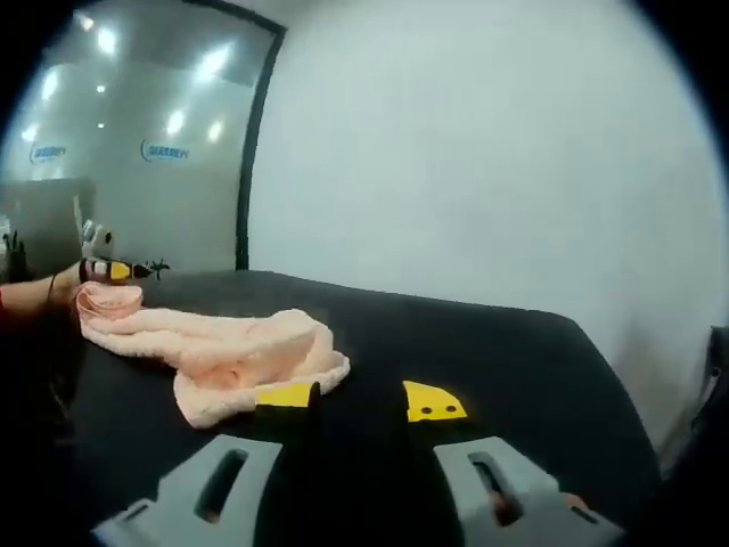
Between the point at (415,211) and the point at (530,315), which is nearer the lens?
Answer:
The point at (530,315)
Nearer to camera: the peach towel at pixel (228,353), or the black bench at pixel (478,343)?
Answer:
The peach towel
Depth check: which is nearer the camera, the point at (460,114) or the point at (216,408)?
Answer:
The point at (216,408)
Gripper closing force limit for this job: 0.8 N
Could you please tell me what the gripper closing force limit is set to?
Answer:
The gripper closing force limit is 0.8 N.
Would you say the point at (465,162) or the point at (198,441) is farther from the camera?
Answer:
The point at (465,162)
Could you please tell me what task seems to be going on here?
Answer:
It looks like a cloth-handling task, perhaps picking up or folding the towel.
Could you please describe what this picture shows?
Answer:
A gripper with yellow-tipped jaws faces a crumpled peach cloth on a black surface, with a person's hand at the left, a white wall behind and a glass panel to the left.
